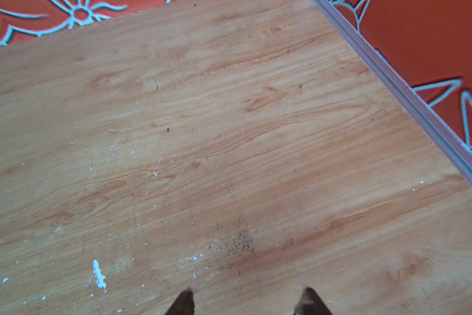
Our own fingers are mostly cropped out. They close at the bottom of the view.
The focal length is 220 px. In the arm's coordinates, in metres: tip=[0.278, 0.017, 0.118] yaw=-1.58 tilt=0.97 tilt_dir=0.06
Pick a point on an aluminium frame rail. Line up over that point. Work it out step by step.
Aluminium frame rail: at (446, 137)
Where the gripper would land: (256, 300)
Offset right in the picture ~ 0.263 m
Offset up in the picture ~ 0.183 m
Picture right, in the arm's axes = (cos(yaw), sin(yaw)) = (cos(-1.58), sin(-1.58)) = (-0.009, -1.000)
Picture up, in the arm's axes = (-sin(yaw), cos(yaw)) = (1.000, -0.009)
Move = offset right * picture right + offset up * picture up = 0.263 * (-0.009, -1.000) + 0.183 * (1.000, -0.009) = (0.181, -0.265) m
Goal = tip + move = (0.278, 0.017) + (0.181, -0.265) = (0.459, -0.248) m
Distance to move = sqrt(0.181**2 + (-0.265)**2) = 0.321 m
Lined up before the move (within 0.02 m)? 0.321 >= 0.02, so no
